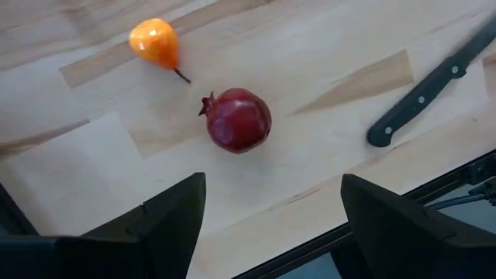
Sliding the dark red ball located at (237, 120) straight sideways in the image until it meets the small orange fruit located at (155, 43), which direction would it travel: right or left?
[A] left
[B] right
[A]

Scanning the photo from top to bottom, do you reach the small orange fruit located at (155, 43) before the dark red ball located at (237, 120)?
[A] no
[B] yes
[B]

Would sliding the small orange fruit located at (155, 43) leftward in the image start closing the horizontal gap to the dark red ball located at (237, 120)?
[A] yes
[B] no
[B]

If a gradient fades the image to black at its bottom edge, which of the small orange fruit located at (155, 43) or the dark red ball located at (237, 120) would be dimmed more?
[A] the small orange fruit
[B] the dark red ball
[B]

